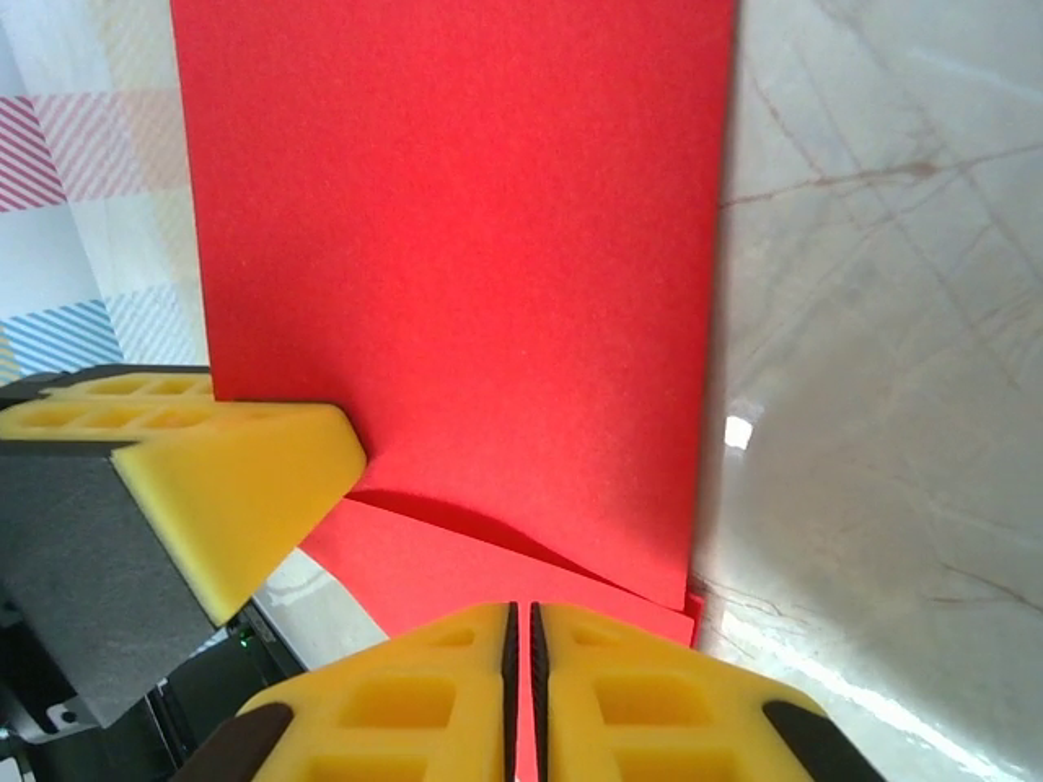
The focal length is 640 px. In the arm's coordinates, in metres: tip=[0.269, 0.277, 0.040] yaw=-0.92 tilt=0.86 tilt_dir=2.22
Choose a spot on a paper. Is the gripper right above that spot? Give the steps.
Paper: at (475, 263)
Spot straight below the gripper: (637, 556)
Offset right in the picture ~ -0.030 m
Offset up in the picture ~ 0.046 m
Picture right, in the arm's axes = (cos(yaw), sin(yaw)) = (cos(-0.92), sin(-0.92)) = (0.606, -0.796)
Picture up, in the arm's axes = (-sin(yaw), cos(yaw)) = (0.796, 0.606)
Move = offset right * picture right + offset up * picture up = -0.030 * (0.606, -0.796) + 0.046 * (0.796, 0.606) = (0.018, 0.052) m
New position = tip + move = (0.269, 0.277) + (0.018, 0.052) = (0.287, 0.329) m
Distance to move = sqrt(0.018**2 + 0.052**2) = 0.055 m
Lined up (within 0.02 m)? 0.055 >= 0.02, so no
